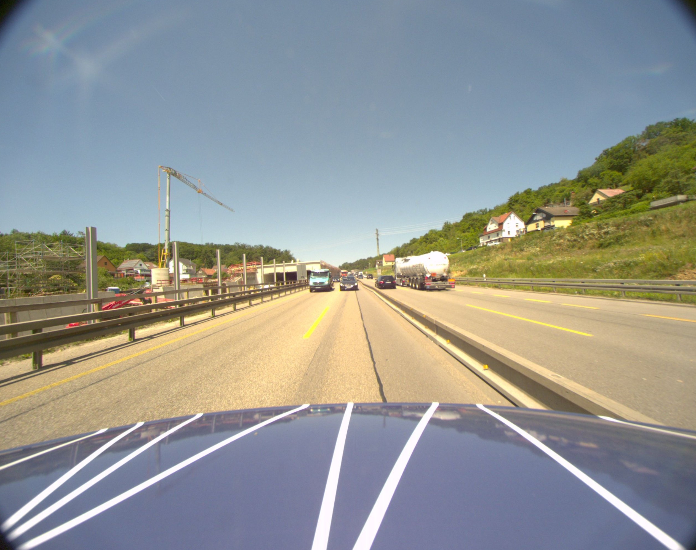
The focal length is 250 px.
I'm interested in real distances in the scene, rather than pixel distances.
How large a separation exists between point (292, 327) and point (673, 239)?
4078 cm

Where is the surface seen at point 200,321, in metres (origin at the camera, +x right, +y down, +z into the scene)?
(-6.10, 1.92, 10.45)

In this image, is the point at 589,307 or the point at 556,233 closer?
the point at 589,307

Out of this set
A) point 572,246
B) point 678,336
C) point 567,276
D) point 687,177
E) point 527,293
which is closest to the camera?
point 678,336

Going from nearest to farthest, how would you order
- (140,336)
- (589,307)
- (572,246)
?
(140,336) → (589,307) → (572,246)

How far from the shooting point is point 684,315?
315 inches

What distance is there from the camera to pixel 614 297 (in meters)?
11.7

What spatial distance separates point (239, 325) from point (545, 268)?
26013 millimetres

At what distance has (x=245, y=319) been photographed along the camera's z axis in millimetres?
10336

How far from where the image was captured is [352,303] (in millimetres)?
14243

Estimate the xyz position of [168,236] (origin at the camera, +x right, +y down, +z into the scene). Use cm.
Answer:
(-4187, -893, 5904)

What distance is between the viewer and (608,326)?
22.8ft

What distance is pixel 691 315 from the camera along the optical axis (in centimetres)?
814

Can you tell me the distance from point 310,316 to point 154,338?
5.11 metres

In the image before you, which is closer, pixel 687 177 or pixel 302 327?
pixel 302 327

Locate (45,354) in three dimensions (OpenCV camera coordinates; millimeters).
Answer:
(-5512, 1442, 4622)

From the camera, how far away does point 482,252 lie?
186 feet

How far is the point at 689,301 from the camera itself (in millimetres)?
9829

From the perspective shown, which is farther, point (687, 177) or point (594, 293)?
point (687, 177)

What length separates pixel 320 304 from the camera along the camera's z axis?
14.5 meters

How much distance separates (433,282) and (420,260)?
13.3 ft

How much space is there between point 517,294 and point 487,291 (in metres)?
3.31

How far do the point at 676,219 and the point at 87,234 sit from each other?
5083 centimetres
